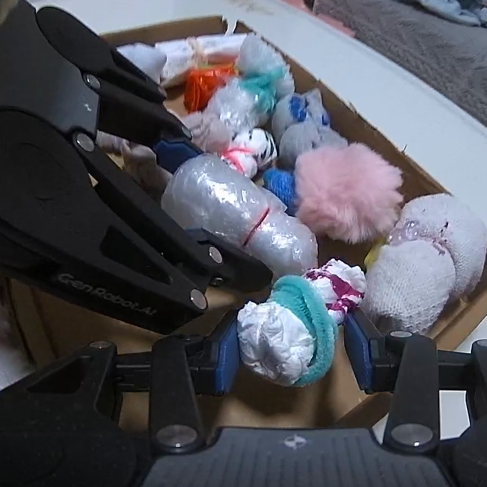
Were the photo reflected across its vertical midline, where would the shallow cardboard tray located at (56, 326) end up, left or right?
right
On a centred gripper, which side is a bumper pad against the pink pompom least needed, left or right?
left
Rotating the image by a half turn, which half holds the pink pompom, right or left?
left
